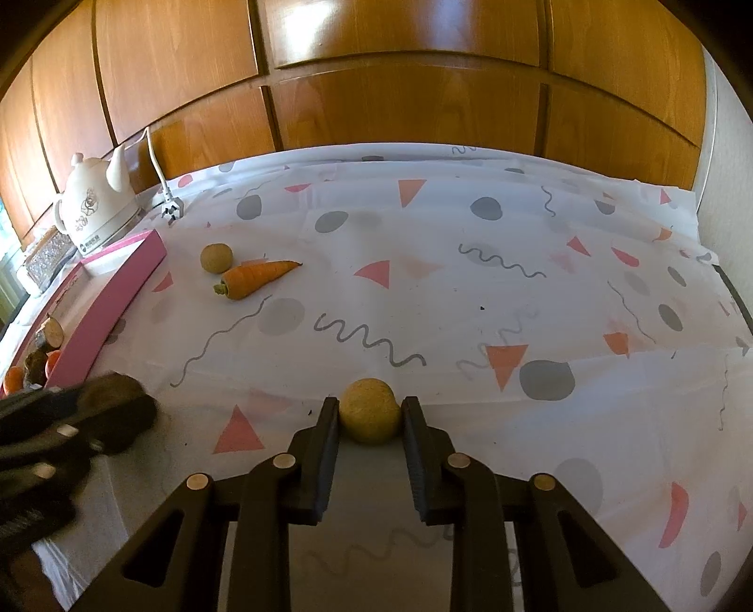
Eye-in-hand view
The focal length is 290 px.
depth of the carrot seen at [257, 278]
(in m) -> Around 0.187 m.
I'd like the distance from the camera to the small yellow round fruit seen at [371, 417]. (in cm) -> About 10.7 cm from the camera.
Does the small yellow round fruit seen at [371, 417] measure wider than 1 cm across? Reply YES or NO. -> YES.
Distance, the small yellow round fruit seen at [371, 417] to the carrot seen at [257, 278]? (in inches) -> About 5.2 in, straight-line.
